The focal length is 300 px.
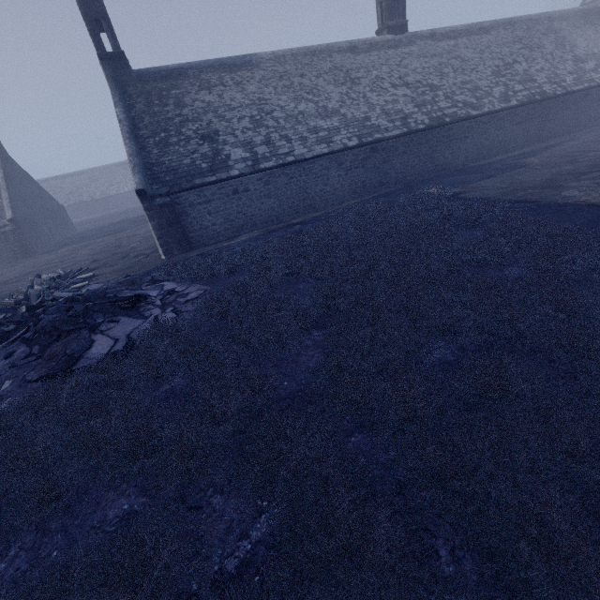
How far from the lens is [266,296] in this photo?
794 cm

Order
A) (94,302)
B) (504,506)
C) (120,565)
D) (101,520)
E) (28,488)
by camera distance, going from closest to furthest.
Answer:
1. (504,506)
2. (120,565)
3. (101,520)
4. (28,488)
5. (94,302)

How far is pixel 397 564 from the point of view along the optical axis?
7.78 feet

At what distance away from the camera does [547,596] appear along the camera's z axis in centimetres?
204

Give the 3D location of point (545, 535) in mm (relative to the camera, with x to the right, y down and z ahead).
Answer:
(2005, 1928, 2453)

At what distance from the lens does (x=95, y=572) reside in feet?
9.80

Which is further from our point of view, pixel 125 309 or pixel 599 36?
pixel 599 36

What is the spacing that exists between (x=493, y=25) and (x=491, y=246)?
29.1 metres

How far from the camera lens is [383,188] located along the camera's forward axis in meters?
18.3

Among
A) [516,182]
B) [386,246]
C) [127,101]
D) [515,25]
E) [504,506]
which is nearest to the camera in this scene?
[504,506]

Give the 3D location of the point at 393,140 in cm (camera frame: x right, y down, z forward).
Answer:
(543, -931, 1747)

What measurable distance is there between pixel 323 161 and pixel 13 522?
17.0m

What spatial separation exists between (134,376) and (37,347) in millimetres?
3950

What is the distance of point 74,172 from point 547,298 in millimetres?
85686

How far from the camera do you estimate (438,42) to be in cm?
2236

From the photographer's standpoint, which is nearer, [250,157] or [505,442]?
[505,442]

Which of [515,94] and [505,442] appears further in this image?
[515,94]

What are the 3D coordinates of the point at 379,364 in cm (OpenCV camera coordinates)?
(118, 96, 448)

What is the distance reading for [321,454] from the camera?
3445 mm

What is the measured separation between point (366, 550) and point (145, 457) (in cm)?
278

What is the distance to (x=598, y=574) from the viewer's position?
2.11m

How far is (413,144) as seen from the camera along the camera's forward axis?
18.1m

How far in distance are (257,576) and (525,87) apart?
2949 cm
